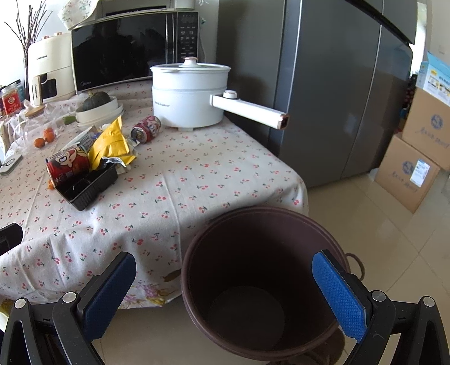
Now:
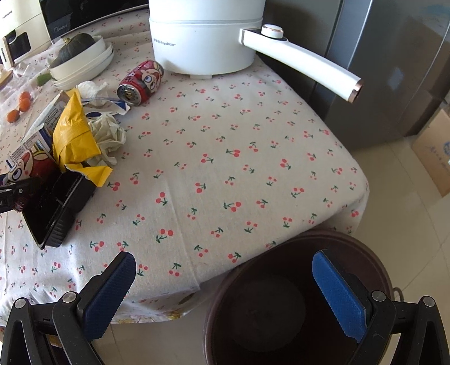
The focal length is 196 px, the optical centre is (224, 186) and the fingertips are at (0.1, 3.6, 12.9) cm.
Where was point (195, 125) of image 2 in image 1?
[181, 153]
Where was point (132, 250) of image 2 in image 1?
[139, 207]
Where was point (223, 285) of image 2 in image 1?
[197, 232]
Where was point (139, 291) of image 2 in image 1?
[140, 227]
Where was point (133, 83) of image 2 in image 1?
[142, 127]
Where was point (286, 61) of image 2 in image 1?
[239, 112]
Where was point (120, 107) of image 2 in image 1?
[133, 141]
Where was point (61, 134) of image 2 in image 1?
[102, 140]
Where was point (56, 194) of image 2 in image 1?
[87, 178]
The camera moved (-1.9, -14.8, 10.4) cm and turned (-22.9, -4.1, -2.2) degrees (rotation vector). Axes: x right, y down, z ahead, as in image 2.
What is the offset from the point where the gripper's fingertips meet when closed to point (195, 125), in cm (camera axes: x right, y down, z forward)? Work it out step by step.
Match in image 1: (181, 153)
Lens distortion: small
Without the rotation = (181, 153) rotated by (22.9, 4.1, 2.2) degrees = (193, 61)
Parallax in y = 61 - 125 = -64 px
Pixels from centre = 61 - 186 = -125 px
Depth = (focal length * move down - pixels from centre * move ahead) / parallax = (196 * (-14.8) - (-125) * 10.4) / (-64) = (-2900.8 - (-1300)) / (-64) = -1600.8 / (-64) = 25.0 cm
Right of the camera ≈ -3.9 cm
Down from the camera ≈ -8.1 cm
From the fingertips = (right, down, depth) - fingertips = (-3.9, -8.1, 25.0) - (0.1, 3.6, 12.9) = (-4.0, -11.7, 12.1) cm
If I closed now, would that point be between the fingertips? no
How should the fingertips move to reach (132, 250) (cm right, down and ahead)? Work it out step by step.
Match in image 1: (139, 207)
Lens distortion: large, but it mostly cancels out here
Without the rotation = (139, 207) rotated by (22.9, 4.1, 2.2) degrees = (153, 124)
Parallax in y = 124 - 250 = -126 px
Pixels from centre = 124 - 186 = -62 px
Depth = (focal length * move down - pixels from centre * move ahead) / parallax = (196 * (-14.8) - (-62) * 10.4) / (-126) = (-2900.8 - (-644.8)) / (-126) = -2256 / (-126) = 17.9 cm
Right of the camera ≈ -9.5 cm
Down from the camera ≈ 6.6 cm
From the fingertips = (right, down, depth) - fingertips = (-9.5, 6.6, 17.9) - (0.1, 3.6, 12.9) = (-9.6, 3.0, 5.0) cm
If I closed now, would that point be between the fingertips? no
